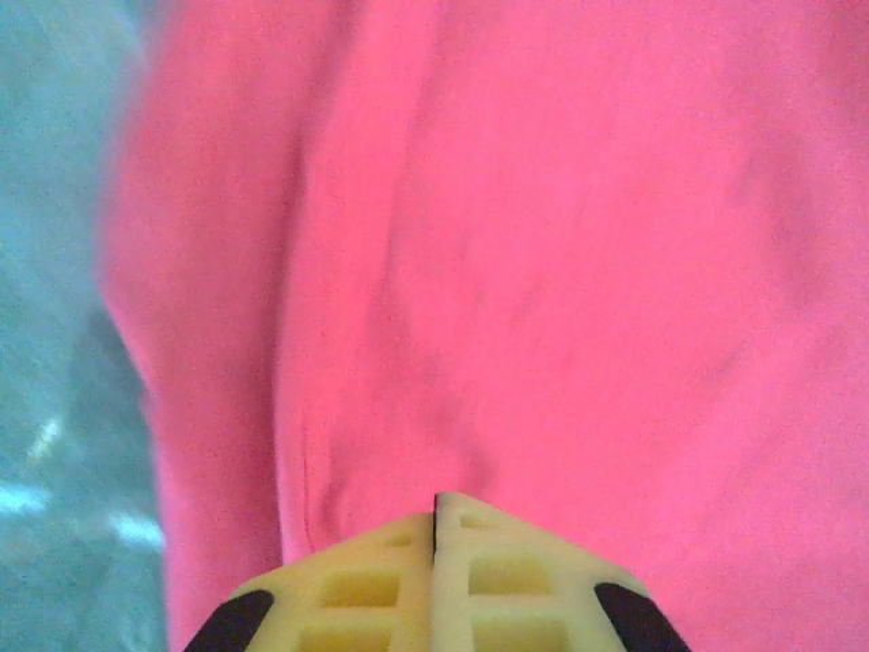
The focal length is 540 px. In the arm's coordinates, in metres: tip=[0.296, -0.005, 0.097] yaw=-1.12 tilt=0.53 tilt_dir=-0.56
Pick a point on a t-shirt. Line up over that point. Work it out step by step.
T-shirt: pixel (543, 245)
Going straight down, the gripper lands at: (315, 394)
Error right in the picture ~ 0.087 m
Error up in the picture ~ 0.045 m
Picture right, in the arm's axes = (cos(yaw), sin(yaw)) = (cos(-1.12), sin(-1.12)) = (0.436, -0.900)
Picture up, in the arm's axes = (-sin(yaw), cos(yaw)) = (0.900, 0.436)
Move = error right * picture right + error up * picture up = 0.087 * (0.436, -0.900) + 0.045 * (0.900, 0.436) = (0.078, -0.059) m
Target = tip + move = (0.296, -0.005) + (0.078, -0.059) = (0.374, -0.064) m
Length of the move = sqrt(0.078**2 + (-0.059)**2) = 0.098 m
Already lined up (within 0.02 m)? 0.098 >= 0.02, so no
